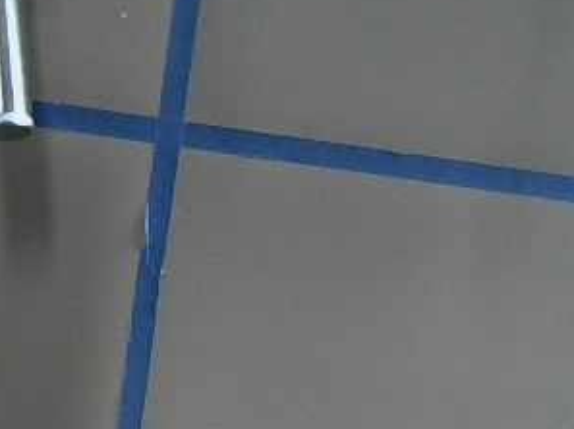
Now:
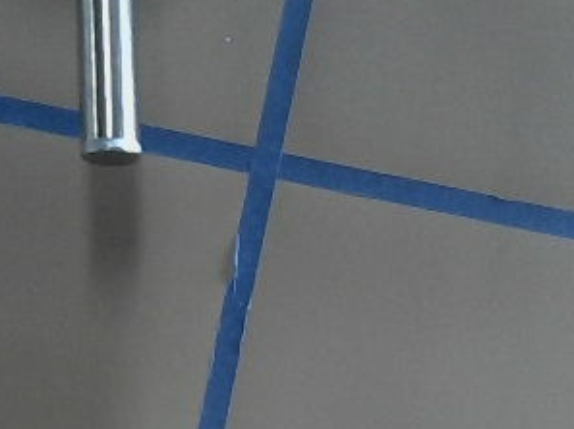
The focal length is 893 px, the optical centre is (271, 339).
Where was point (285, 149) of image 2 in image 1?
[186, 118]
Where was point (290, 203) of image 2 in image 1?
[196, 170]
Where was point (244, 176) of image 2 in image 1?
[149, 146]
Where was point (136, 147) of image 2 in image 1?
[27, 121]
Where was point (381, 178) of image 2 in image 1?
[281, 140]
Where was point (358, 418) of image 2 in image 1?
[274, 372]
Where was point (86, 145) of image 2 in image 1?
out of view
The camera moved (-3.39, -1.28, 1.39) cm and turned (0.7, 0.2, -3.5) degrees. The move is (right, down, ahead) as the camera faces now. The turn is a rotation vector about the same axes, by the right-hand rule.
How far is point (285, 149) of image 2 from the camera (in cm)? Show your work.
Same point in image 1: (186, 118)
Lens distortion: small
Corrected for the turn = (186, 118) rotated by (-0.7, -0.2, 3.5) degrees = (196, 125)
Shift in x = 196 − 285 = -89 px
Pixels from centre = 196 − 271 = -75 px
Depth = (focal length × move right − pixels from centre × move ahead) / shift = (893 × (-3.39) − (-75) × 1.39) / (-89) = (-3027.27 − (-104.25)) / (-89) = -2923.02 / (-89) = 32.8 cm
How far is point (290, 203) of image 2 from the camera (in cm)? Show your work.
Same point in image 1: (196, 170)
Lens distortion: small
Corrected for the turn = (196, 170) rotated by (-0.7, -0.2, 3.5) degrees = (203, 177)
Shift in x = 203 − 290 = -87 px
Pixels from centre = 203 − 271 = -68 px
Depth = (focal length × move right − pixels from centre × move ahead) / shift = (893 × (-3.39) − (-68) × 1.39) / (-87) = (-3027.27 − (-94.52)) / (-87) = -2932.75 / (-87) = 33.7 cm
